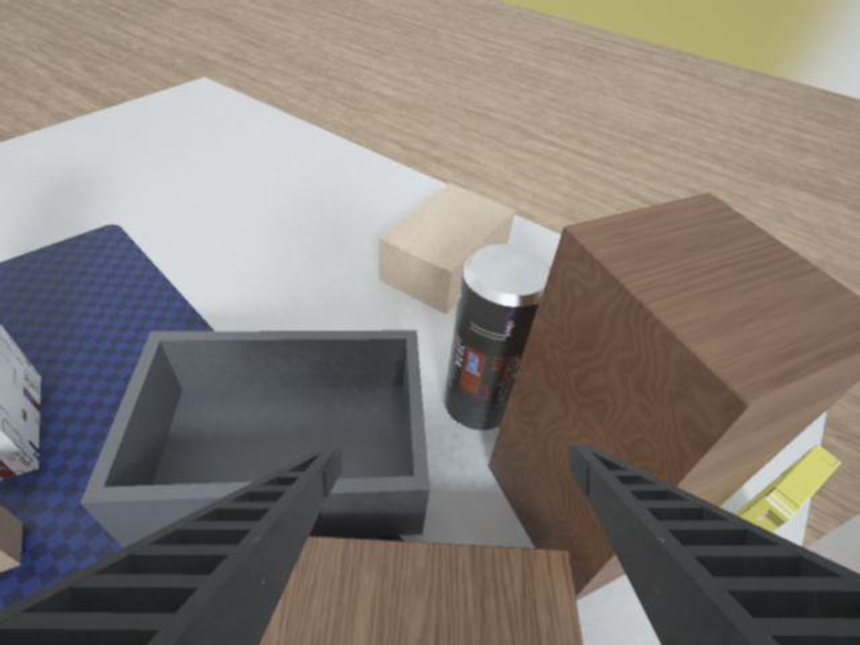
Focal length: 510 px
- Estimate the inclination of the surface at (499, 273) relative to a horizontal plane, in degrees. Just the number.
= 0
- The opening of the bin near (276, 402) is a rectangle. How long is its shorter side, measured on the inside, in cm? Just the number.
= 10.0
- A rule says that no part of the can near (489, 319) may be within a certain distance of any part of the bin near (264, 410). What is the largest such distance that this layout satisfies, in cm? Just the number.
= 2.2
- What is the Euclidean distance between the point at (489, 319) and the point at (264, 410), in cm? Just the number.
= 18.0
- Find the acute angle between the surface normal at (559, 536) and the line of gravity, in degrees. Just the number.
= 90
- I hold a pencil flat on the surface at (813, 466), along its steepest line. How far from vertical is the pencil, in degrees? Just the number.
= 90
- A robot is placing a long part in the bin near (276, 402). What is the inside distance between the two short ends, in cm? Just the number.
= 15.9
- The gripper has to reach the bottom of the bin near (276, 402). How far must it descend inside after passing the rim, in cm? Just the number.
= 5.3
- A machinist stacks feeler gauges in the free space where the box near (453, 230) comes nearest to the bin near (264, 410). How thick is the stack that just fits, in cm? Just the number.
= 8.2
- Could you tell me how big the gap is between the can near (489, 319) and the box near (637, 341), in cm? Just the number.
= 2.3
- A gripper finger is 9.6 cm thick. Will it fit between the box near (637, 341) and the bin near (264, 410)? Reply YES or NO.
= NO.
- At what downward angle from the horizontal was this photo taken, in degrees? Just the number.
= 46
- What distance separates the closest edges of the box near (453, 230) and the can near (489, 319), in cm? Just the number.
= 6.9
